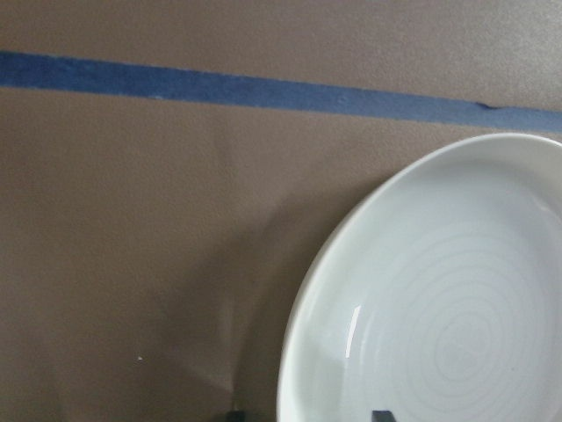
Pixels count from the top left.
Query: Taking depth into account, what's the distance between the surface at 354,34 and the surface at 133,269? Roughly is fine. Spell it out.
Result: Eleven centimetres
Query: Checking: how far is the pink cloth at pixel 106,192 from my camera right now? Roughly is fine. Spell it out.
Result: No pink cloth in this image
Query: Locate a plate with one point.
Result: 439,308
